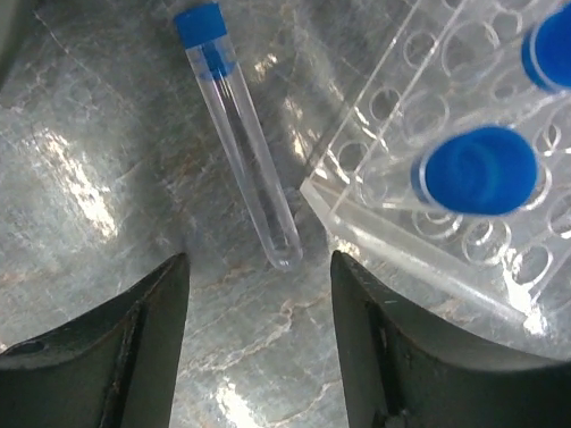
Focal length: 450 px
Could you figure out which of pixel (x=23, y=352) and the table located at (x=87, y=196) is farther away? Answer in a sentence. The table located at (x=87, y=196) lies farther out.
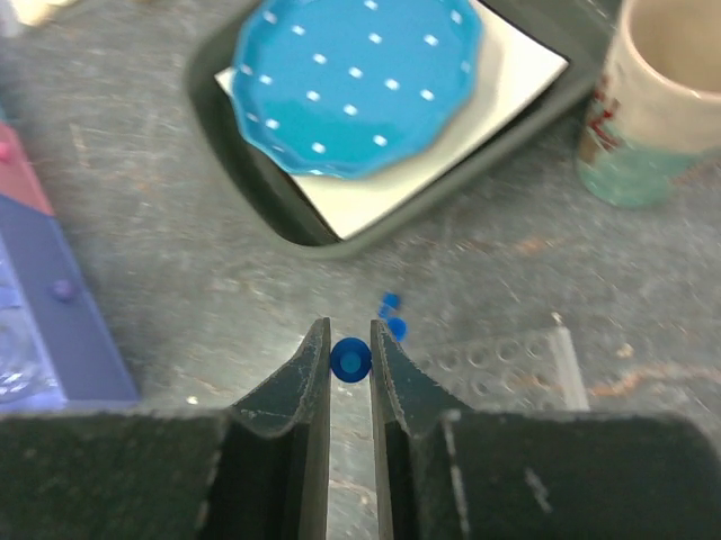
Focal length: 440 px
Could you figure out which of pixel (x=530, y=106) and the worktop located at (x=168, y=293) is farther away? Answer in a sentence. The worktop located at (x=168, y=293) lies farther out.
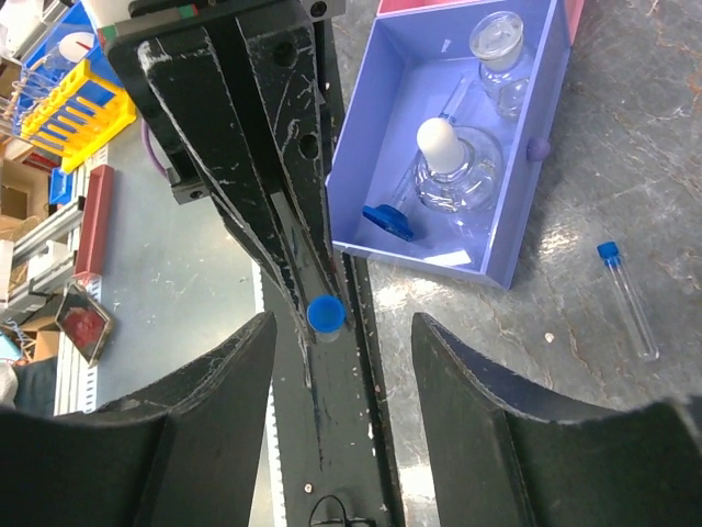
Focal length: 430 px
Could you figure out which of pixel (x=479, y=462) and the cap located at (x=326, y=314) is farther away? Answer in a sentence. The cap located at (x=326, y=314) lies farther out.
